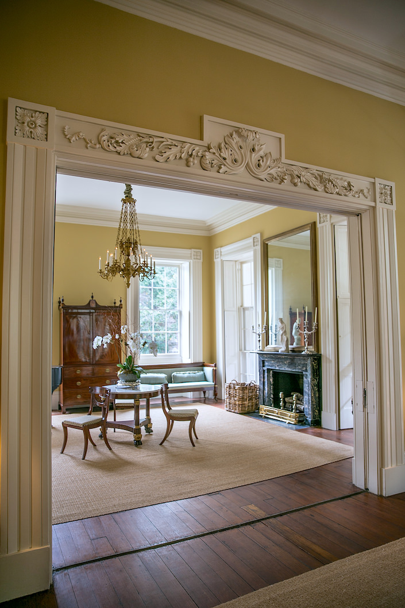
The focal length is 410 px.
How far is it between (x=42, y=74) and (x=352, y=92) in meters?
2.68

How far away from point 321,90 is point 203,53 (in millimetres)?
1150

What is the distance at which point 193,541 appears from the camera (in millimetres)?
2760

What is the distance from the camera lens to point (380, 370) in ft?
11.7

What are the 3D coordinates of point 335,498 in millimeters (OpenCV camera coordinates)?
(1107, 1623, 3418)

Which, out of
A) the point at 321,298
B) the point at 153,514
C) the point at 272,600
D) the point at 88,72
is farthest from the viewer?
the point at 321,298

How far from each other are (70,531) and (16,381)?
4.44 ft

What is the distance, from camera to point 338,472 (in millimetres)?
4020

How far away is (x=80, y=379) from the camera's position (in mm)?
7207

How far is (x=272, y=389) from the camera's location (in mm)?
6949

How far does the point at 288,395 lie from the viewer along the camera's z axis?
6.96 m

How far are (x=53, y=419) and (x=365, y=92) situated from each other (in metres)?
6.11

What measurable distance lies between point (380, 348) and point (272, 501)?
158 centimetres

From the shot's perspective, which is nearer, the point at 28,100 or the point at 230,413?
the point at 28,100

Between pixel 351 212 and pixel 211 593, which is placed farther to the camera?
pixel 351 212

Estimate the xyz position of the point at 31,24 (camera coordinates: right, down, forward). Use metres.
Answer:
(-1.02, -1.66, 2.43)

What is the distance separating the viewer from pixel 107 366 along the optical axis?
7371mm

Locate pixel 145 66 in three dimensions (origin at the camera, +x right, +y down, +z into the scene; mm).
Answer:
(-386, -1596, 2752)

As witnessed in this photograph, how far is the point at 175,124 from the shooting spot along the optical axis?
9.25 ft

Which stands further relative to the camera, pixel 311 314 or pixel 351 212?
pixel 311 314

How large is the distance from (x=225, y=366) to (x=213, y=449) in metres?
3.78

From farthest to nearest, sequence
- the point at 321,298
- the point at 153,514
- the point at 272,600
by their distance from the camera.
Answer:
the point at 321,298
the point at 153,514
the point at 272,600

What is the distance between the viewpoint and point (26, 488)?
2.26 m
